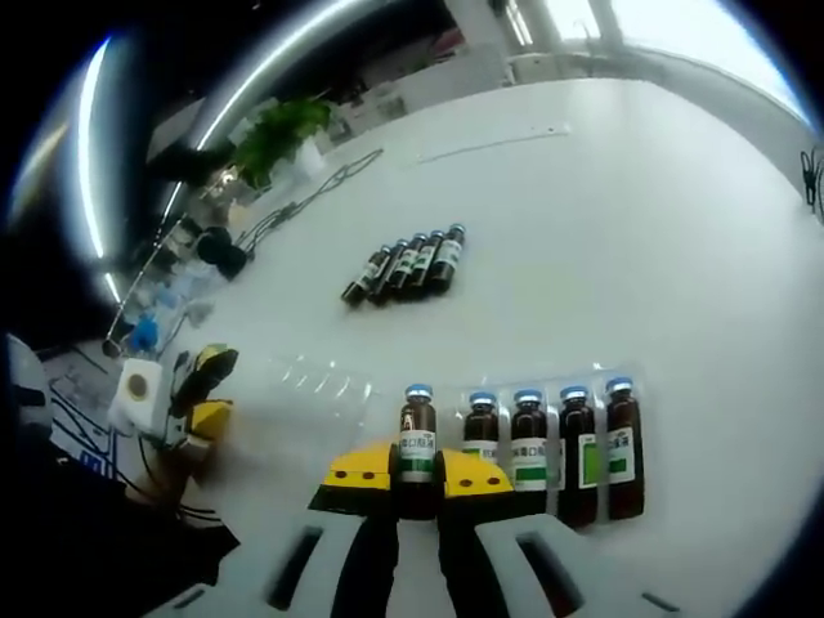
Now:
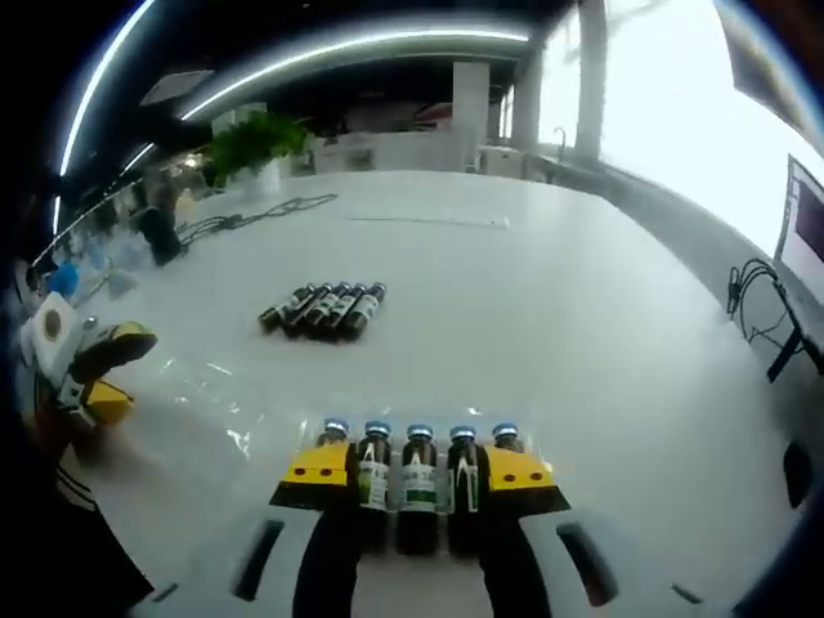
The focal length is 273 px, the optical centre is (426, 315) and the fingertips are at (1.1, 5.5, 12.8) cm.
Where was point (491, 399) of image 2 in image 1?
[600, 345]
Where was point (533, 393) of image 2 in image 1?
[641, 327]
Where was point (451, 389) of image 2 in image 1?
[556, 332]
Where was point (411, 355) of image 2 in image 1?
[508, 297]
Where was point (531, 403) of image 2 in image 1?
[642, 341]
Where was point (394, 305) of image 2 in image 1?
[478, 244]
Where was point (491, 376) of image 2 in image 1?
[595, 312]
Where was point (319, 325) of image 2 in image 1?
[405, 286]
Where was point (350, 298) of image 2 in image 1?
[430, 248]
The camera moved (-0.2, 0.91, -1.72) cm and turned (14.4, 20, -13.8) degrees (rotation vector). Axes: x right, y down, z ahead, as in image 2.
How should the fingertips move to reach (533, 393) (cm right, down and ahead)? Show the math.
Same point in image 1: (641, 327)
Lens distortion: too large to triangulate
Estimated depth ≈ 17.8 cm
Right of the camera ≈ 7.6 cm
Down from the camera ≈ 5.5 cm
Offset = (right, down, depth) - fingertips = (7.6, 5.5, 17.8) - (1.1, 5.5, 12.8) = (6.5, 0.0, 5.0) cm
Between the fingers? no
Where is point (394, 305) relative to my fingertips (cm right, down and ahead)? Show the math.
Same point in image 1: (478, 244)
Lens distortion: too large to triangulate
Estimated depth ≈ 25.9 cm
Right of the camera = (x - centre x) × depth / focal length = (394 - 426) × 25.9 / 273 = -3.0 cm
Down from the camera = (y - centre y) × depth / focal length = (305 - 315) × 25.9 / 273 = -0.9 cm
Offset = (right, down, depth) - fingertips = (-3.0, -0.9, 25.9) - (1.1, 5.5, 12.8) = (-4.1, -6.4, 13.1) cm
Between the fingers? no
